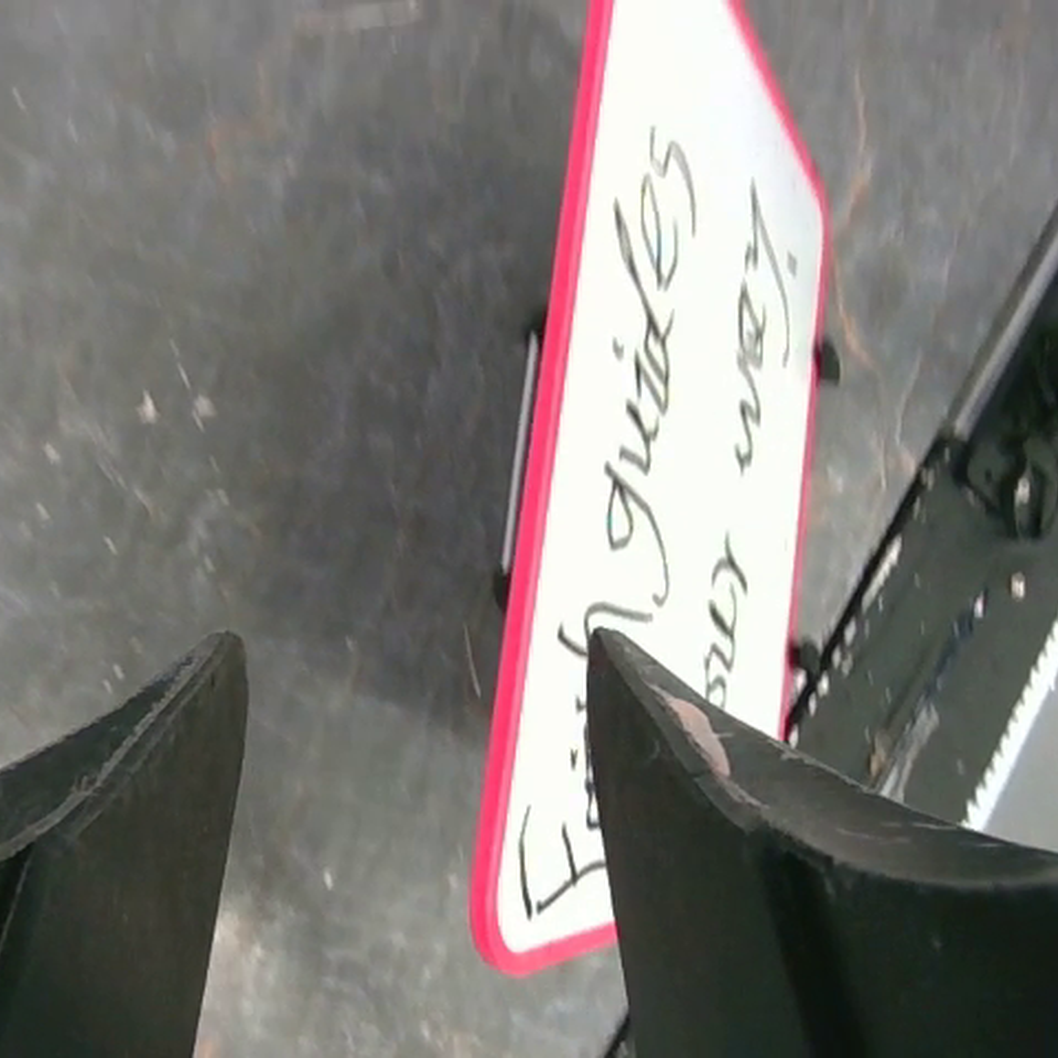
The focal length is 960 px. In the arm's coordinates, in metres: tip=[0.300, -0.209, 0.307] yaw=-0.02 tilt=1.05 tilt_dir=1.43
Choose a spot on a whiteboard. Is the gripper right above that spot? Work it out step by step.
Whiteboard: at (673, 406)
Where the gripper would land: (277, 670)
Offset right in the image: about 0.124 m
Offset up in the image: about 0.090 m
Image right, in the arm's axes = (cos(yaw), sin(yaw)) = (cos(-0.02), sin(-0.02)) = (1.000, -0.020)
Image up, in the arm's axes = (-sin(yaw), cos(yaw)) = (0.020, 1.000)
Move = offset right * image right + offset up * image up = 0.124 * (1.000, -0.020) + 0.090 * (0.020, 1.000) = (0.126, 0.088) m
Target = tip + move = (0.300, -0.209) + (0.126, 0.088) = (0.426, -0.121) m
Length of the move = sqrt(0.126^2 + 0.088^2) = 0.154 m
Lined up (within 0.02 m)? 0.154 >= 0.02, so no
